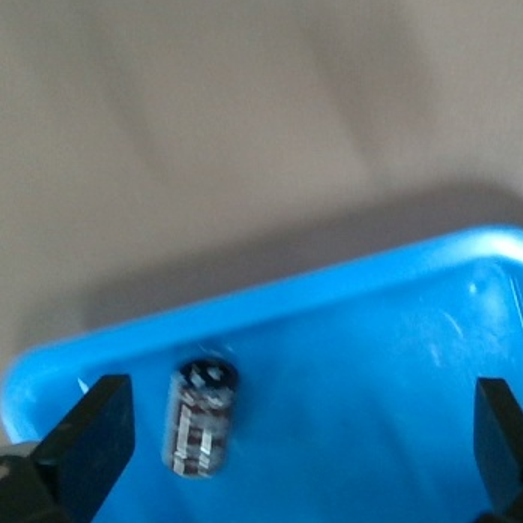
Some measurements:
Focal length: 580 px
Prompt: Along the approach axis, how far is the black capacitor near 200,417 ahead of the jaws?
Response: approximately 85 millimeters

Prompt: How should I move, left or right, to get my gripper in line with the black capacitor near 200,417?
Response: left

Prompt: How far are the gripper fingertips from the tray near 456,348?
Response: approximately 120 millimeters

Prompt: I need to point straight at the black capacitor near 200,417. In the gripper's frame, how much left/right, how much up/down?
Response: 51 millimeters to the left, 45 millimeters down

